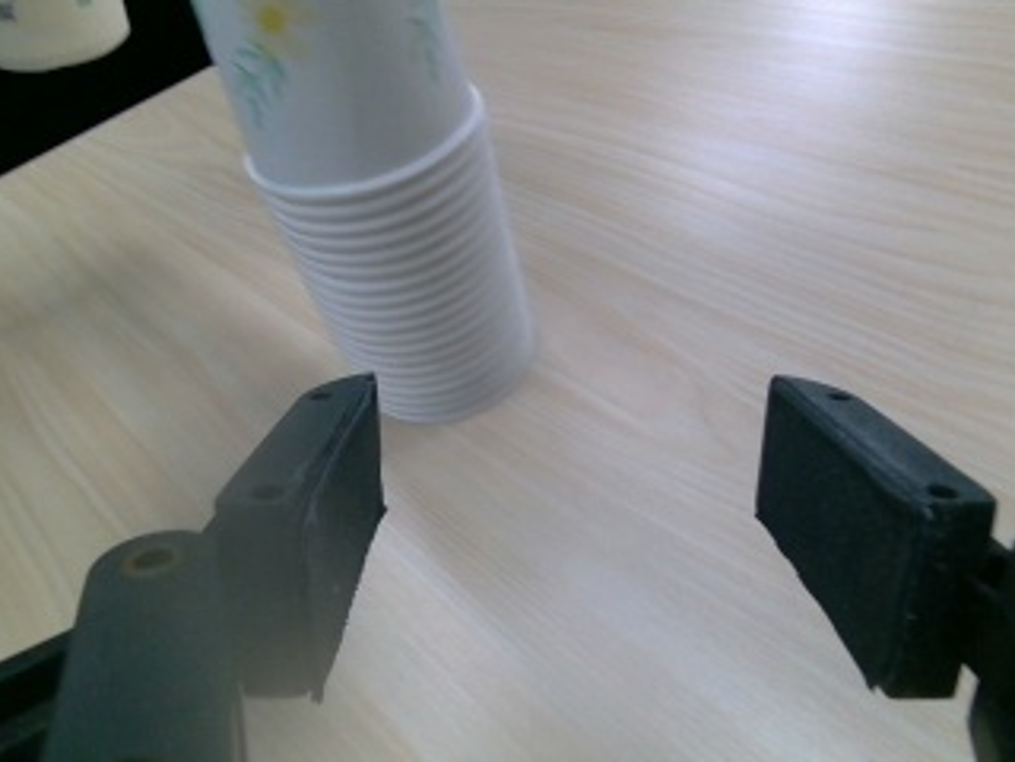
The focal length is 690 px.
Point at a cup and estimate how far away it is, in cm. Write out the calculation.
Location: (347, 90)
Edges: (229, 95), (471, 95)
Span in pixels = 471 - 229 = 242 px
Physical span ≈ 6.3 cm
Depth = focal length * physical span / span in pixels = 690 * 6.3 / 242 = 18.0 cm
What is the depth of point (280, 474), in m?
0.074
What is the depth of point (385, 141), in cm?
17.6
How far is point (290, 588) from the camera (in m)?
0.071
